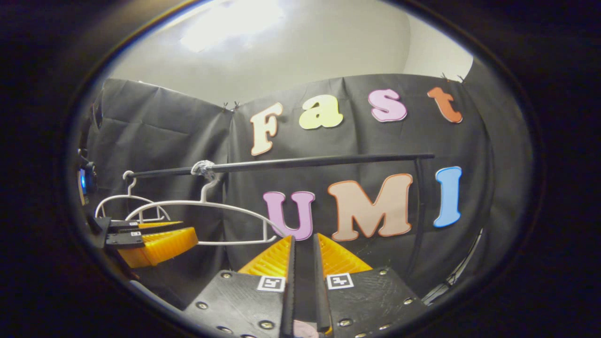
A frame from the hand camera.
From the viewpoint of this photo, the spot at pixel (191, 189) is 651 millimeters away.
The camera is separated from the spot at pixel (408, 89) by 547 millimeters.
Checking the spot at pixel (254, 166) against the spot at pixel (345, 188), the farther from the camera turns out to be the spot at pixel (345, 188).
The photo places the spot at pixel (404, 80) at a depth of 554 millimeters.
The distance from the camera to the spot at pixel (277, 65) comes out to 761 millimeters.
